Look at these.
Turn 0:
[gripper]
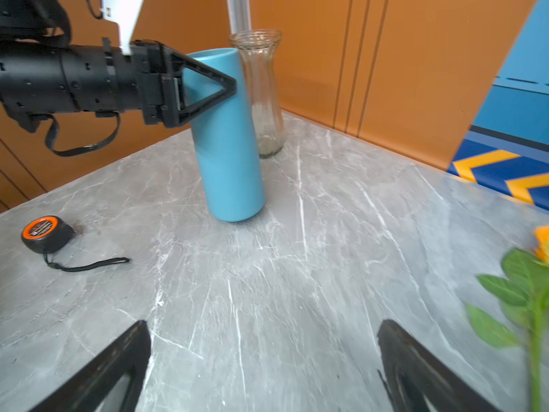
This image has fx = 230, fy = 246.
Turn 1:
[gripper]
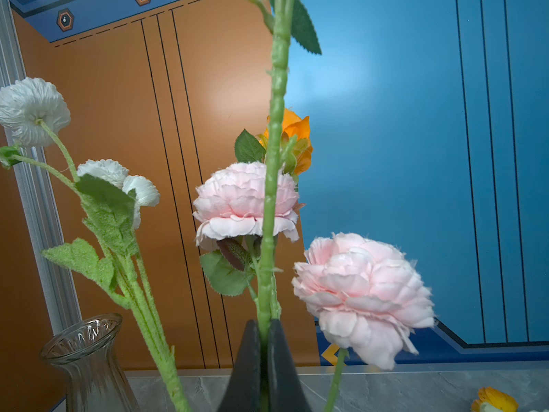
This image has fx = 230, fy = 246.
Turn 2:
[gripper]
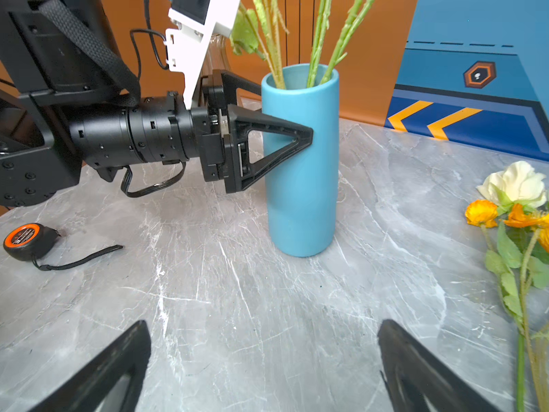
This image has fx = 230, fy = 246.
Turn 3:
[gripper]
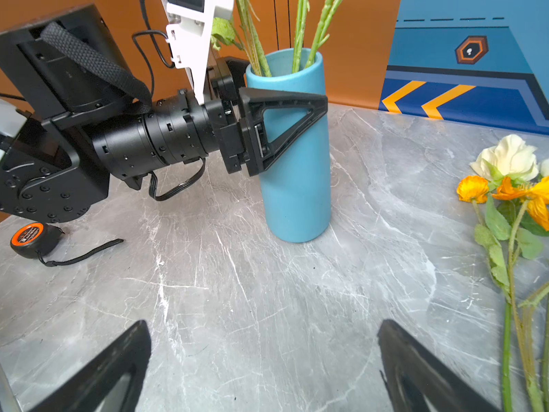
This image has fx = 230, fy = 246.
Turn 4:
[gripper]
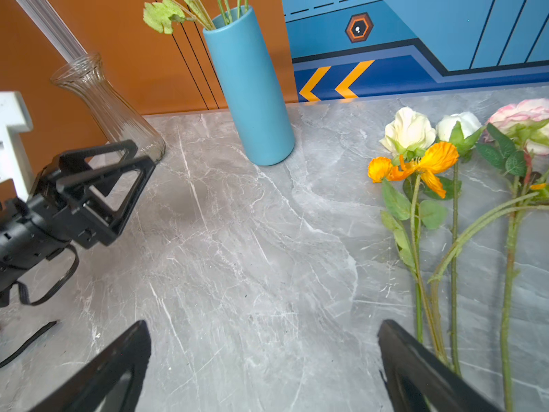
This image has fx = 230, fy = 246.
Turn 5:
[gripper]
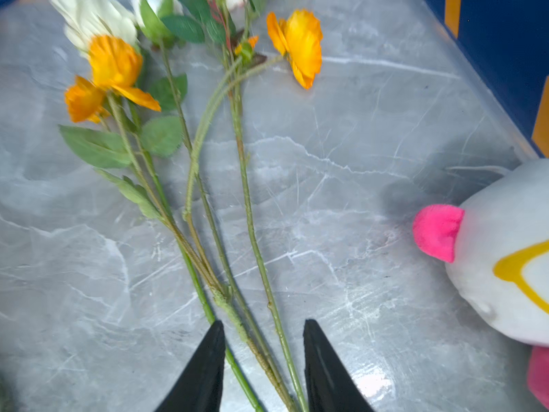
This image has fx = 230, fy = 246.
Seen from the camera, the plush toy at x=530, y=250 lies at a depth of 5.4 inches.
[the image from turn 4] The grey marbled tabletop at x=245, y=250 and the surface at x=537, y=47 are 21.7 inches apart.
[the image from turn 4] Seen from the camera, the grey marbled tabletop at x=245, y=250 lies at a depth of 13.6 inches.
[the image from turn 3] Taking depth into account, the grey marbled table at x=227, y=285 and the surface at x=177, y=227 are 5.6 inches apart.
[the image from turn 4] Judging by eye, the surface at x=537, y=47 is 15.0 inches from the camera.
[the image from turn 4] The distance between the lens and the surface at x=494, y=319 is 9.3 inches.
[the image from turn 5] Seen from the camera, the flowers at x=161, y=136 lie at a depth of 8.5 inches.
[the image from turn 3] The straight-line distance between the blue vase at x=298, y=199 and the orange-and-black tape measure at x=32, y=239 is 17.4 inches.
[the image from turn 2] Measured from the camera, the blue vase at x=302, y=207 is 10.4 inches away.
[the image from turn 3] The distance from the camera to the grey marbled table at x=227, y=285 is 12.4 inches.
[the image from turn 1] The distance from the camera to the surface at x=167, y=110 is 19.4 inches.
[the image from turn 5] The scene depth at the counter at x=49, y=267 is 8.4 inches.
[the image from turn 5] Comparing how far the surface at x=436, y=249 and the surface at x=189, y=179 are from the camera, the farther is the surface at x=189, y=179.
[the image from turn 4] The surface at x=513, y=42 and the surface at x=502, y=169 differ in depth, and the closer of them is the surface at x=502, y=169.
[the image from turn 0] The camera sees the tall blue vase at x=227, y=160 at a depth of 12.2 inches.
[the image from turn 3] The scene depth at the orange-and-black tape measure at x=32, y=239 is 14.3 inches.
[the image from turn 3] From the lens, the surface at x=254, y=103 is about 7.2 inches away.
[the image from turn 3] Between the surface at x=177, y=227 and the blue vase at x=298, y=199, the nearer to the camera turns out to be the blue vase at x=298, y=199.
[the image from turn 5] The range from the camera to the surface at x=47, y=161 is 9.2 inches.
